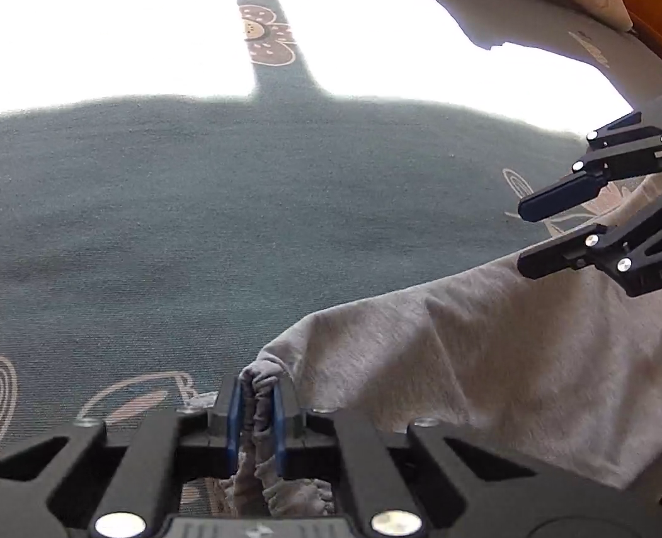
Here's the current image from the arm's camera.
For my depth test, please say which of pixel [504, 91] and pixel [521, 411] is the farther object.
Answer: Pixel [504, 91]
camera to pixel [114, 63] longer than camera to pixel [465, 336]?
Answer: Yep
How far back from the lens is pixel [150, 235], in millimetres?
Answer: 285 mm
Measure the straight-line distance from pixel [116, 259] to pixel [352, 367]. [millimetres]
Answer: 169 mm
